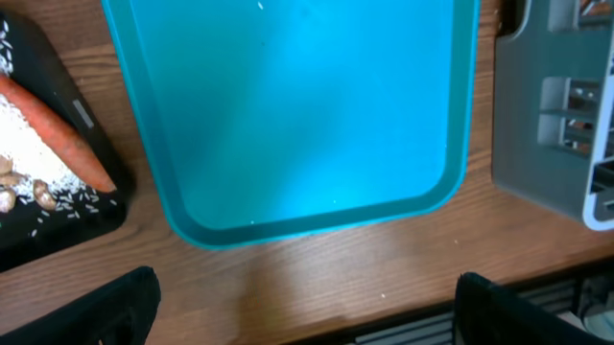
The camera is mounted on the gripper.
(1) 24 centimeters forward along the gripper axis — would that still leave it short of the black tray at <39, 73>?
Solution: No.
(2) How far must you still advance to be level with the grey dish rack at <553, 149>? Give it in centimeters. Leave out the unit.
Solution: 18.2
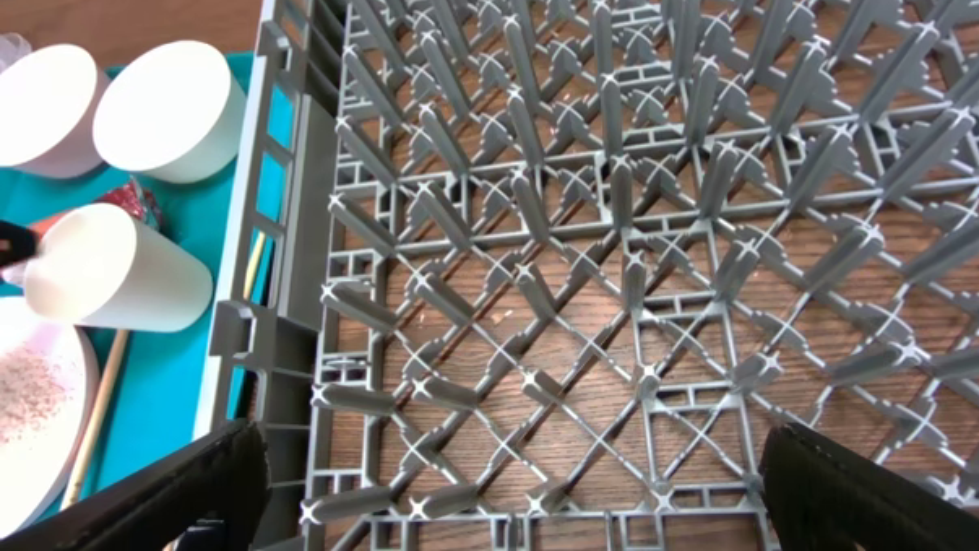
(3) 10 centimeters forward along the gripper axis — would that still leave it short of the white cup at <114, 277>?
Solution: Yes.
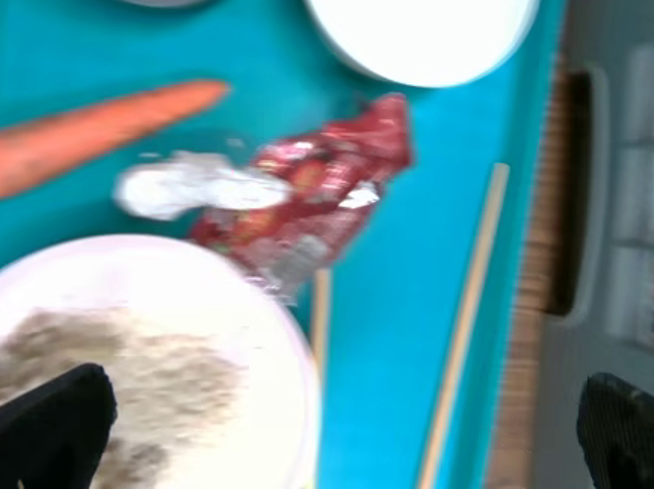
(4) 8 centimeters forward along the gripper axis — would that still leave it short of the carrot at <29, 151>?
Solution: Yes.
